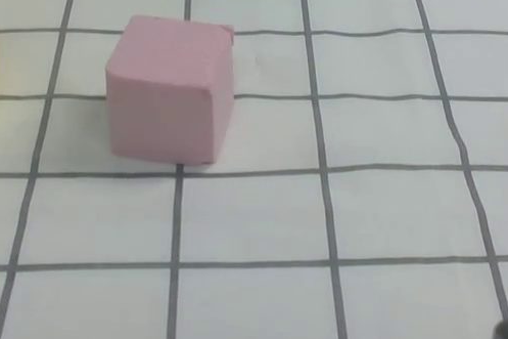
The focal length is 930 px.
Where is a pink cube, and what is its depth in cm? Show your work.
Pixel: (172, 58)
Edges: (161, 162), (176, 20)
Size in the image = sqrt((176 - 161)^2 + (162 - 20)^2) = 143 px
True size: about 4.7 cm
Distance from the camera = focal length * true size / size in the image = 930 * 4.7 / 143 = 30.6 cm
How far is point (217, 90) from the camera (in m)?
0.294
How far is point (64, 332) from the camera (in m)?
0.257
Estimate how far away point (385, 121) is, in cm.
32.4
